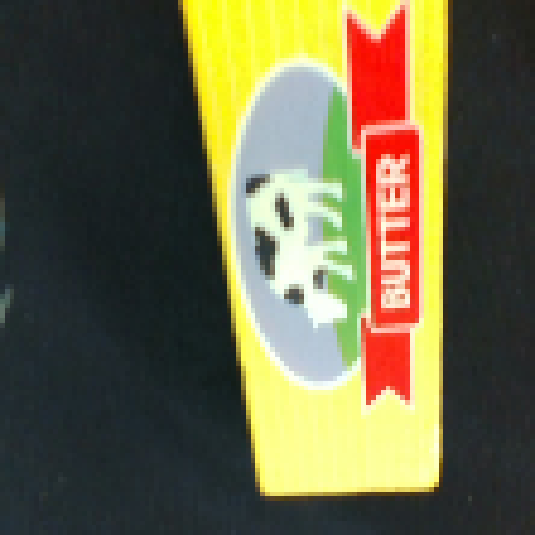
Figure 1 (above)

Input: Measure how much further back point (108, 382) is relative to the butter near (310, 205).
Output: about 5.2 cm
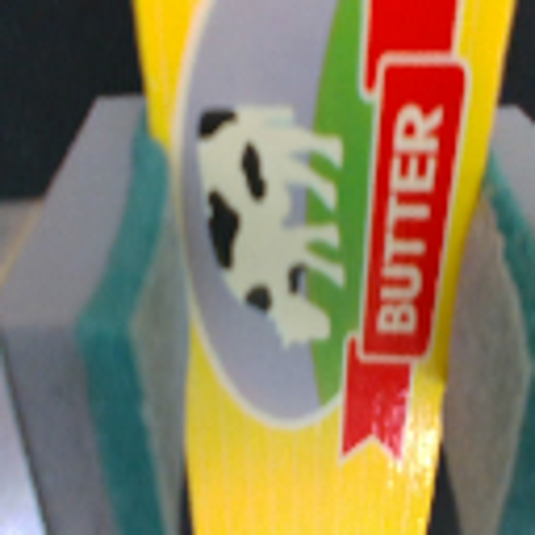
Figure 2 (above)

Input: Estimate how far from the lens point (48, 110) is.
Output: about 13.4 cm
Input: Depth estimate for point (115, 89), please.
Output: about 13.3 cm
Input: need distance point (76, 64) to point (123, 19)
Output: about 1.5 cm
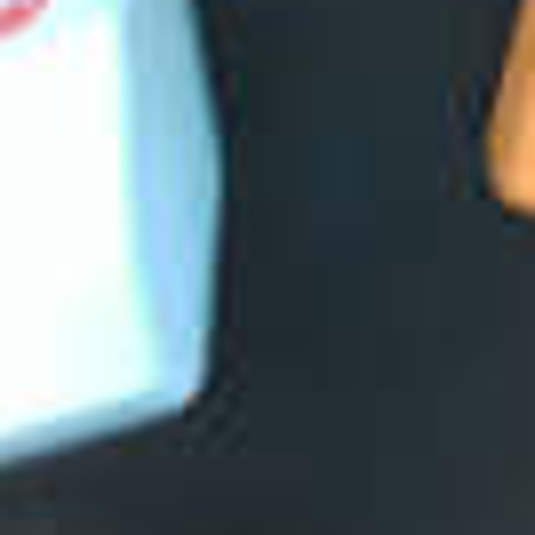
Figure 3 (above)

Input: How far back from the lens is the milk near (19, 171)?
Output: about 14.3 cm
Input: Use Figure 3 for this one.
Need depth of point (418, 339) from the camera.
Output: about 23.0 cm
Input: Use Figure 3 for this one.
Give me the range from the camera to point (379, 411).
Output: about 23.9 cm
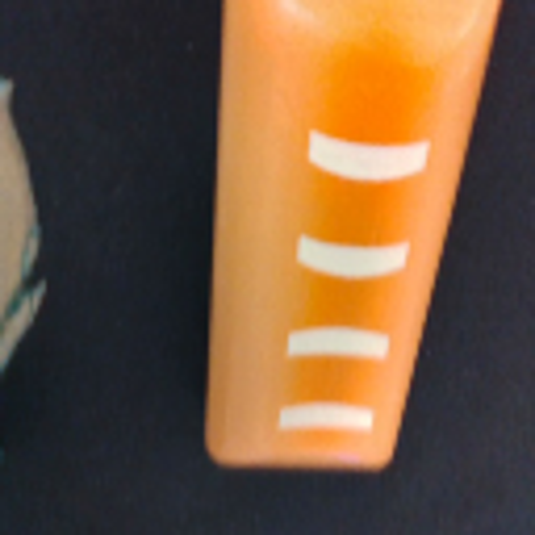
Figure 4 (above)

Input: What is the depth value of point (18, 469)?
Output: about 14.7 cm
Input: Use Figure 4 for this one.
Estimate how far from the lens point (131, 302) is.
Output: about 12.8 cm
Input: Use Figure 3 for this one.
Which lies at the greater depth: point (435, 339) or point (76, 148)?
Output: point (435, 339)
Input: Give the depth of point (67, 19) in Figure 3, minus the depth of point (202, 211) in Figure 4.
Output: 2.3 cm
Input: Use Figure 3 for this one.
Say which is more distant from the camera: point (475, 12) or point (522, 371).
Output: point (522, 371)
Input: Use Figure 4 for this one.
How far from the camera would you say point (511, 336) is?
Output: about 13.5 cm
